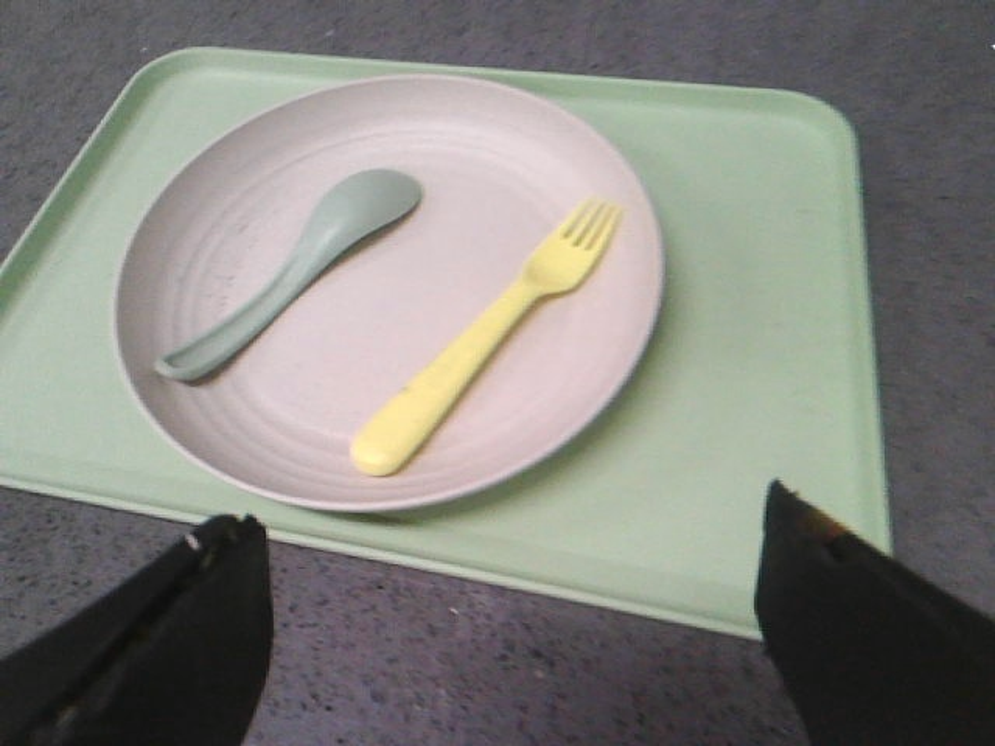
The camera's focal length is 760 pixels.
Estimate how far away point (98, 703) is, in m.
0.073
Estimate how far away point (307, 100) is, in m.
0.376
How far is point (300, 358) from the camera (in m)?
0.325
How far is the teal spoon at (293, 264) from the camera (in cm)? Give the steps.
True size ~ 14.2 cm
Endpoints: (161, 373), (403, 174)
Apparent size = sqrt((403 - 161)**2 + (373 - 174)**2) = 313 px
Distance = focal length * true size / apparent size = 760 * 14.2 / 313 = 34.5 cm
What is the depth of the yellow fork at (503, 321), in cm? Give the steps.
True size ~ 16.0 cm
Endpoints: (360, 470), (616, 205)
Apparent size = sqrt((616 - 360)**2 + (470 - 205)**2) = 368 px
Distance = focal length * true size / apparent size = 760 * 16.0 / 368 = 33.0 cm
